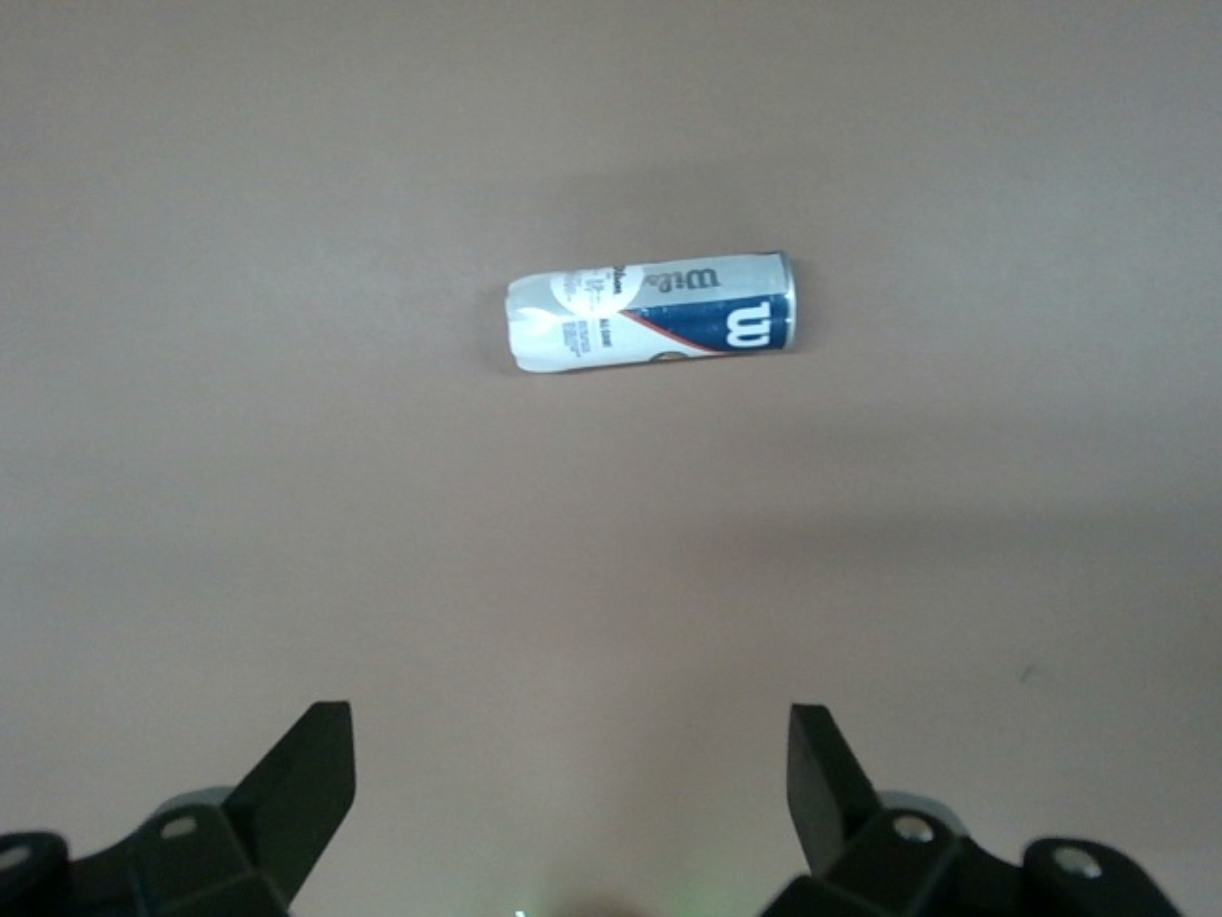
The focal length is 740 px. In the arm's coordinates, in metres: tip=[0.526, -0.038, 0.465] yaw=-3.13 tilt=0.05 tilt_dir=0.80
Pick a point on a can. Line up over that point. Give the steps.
Can: at (697, 306)
Going straight down, the gripper lands at: (625, 470)
Error right in the image ≈ 0.057 m
Error up in the image ≈ 0.128 m
Image right, in the arm's axes = (cos(yaw), sin(yaw)) = (cos(-3.13), sin(-3.13)) = (-1.000, -0.012)
Image up, in the arm's axes = (-sin(yaw), cos(yaw)) = (0.012, -1.000)
Move = error right · image right + error up · image up = 0.057 · (-1.000, -0.012) + 0.128 · (0.012, -1.000) = (-0.055, -0.129) m
New position = tip + move = (0.526, -0.038) + (-0.055, -0.129) = (0.471, -0.167) m
Length of the move = √((-0.055)² + (-0.129)²) = 0.140 m
Lined up already (within 0.02 m)? 0.140 ≥ 0.02, so no
